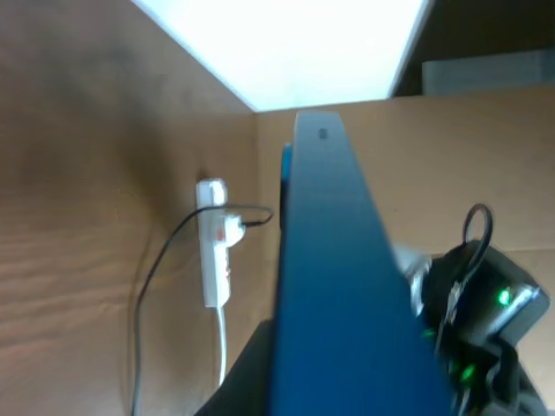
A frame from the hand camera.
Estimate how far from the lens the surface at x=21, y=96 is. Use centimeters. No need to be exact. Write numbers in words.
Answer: Thirty centimetres
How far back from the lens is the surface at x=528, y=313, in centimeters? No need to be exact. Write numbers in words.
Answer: Twenty-four centimetres
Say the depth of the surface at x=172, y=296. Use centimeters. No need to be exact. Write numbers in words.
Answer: Fifty-two centimetres
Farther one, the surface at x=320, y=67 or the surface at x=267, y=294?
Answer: The surface at x=267, y=294
